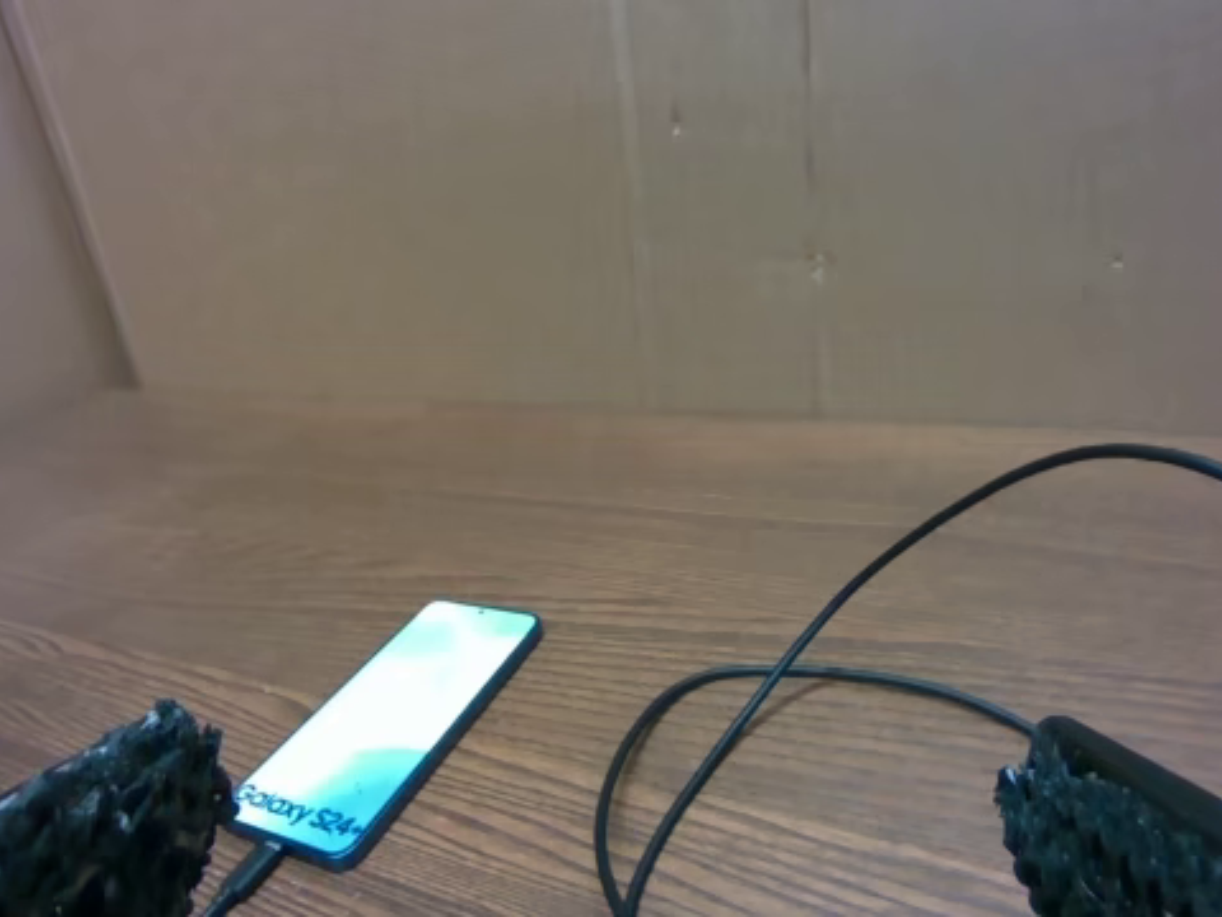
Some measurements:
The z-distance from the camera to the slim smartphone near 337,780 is 34.9 centimetres.
